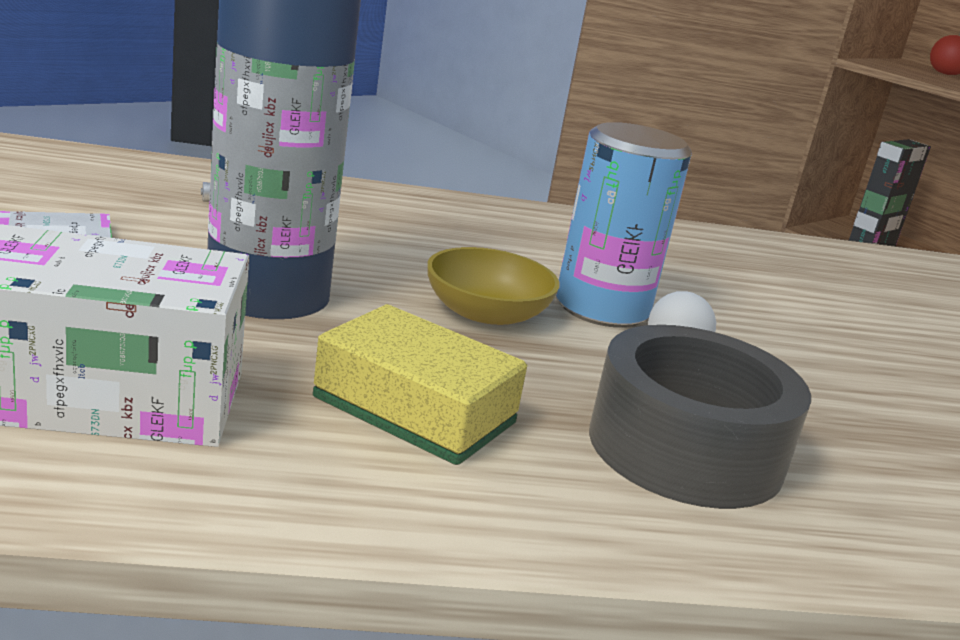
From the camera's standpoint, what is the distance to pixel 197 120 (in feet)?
11.87

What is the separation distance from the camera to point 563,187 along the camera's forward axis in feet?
5.56

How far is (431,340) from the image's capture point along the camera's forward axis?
0.52m

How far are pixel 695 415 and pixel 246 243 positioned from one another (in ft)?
0.89

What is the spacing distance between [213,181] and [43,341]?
0.17 metres

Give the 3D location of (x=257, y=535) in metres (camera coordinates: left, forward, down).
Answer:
(0.091, 0.411, 0.089)

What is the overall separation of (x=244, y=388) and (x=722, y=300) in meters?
0.38

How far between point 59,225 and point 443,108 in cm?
392.6

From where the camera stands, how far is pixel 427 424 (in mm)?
482

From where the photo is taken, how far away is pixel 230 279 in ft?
1.53

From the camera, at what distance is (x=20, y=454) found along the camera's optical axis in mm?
435

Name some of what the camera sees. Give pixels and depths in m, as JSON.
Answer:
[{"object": "bowl", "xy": [491, 281], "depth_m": 0.675}]

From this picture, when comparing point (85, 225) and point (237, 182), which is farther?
point (85, 225)

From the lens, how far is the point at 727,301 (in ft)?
2.42

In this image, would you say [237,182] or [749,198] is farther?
[749,198]

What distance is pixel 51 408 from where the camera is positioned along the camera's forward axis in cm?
44.9

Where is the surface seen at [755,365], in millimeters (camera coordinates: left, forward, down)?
(-147, 533, 24)

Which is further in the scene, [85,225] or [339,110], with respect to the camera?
[85,225]
